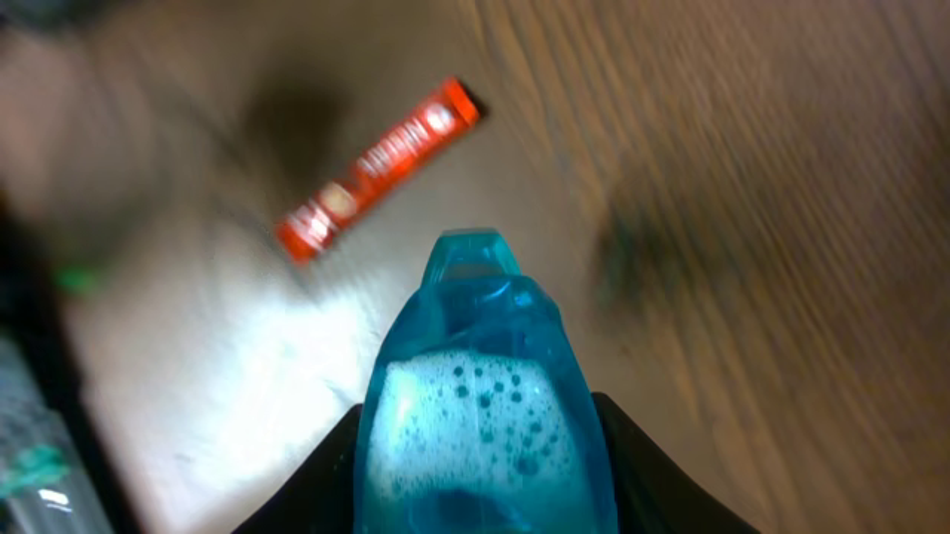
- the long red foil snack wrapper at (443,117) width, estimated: 28 millimeters
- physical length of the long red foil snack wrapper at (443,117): 157 millimeters
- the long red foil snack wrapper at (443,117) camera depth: 298 millimeters
